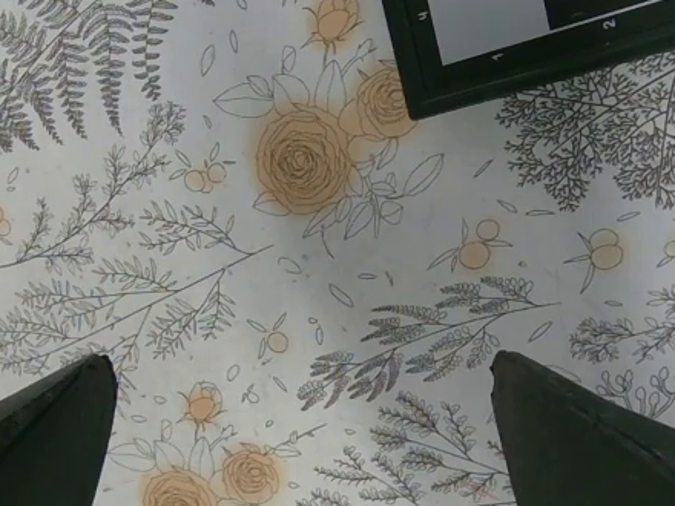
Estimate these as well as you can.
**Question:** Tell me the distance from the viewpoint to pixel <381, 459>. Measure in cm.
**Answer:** The depth is 27.8 centimetres.

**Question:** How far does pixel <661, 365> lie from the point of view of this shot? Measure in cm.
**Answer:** About 24.9 centimetres.

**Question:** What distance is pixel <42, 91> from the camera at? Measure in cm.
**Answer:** Close to 29.2 centimetres.

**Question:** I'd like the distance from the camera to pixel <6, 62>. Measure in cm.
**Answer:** It's roughly 29.4 centimetres from the lens.

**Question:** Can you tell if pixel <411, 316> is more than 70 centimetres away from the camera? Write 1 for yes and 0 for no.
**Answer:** 0

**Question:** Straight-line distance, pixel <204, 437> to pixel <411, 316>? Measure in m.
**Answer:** The distance is about 0.111 metres.

